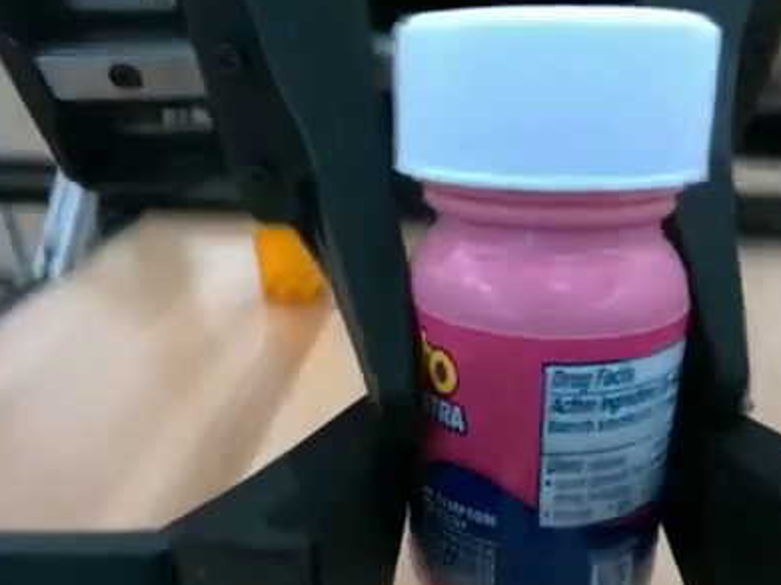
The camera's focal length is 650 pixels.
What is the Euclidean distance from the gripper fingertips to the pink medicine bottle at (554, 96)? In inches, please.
2.3 in, roughly.
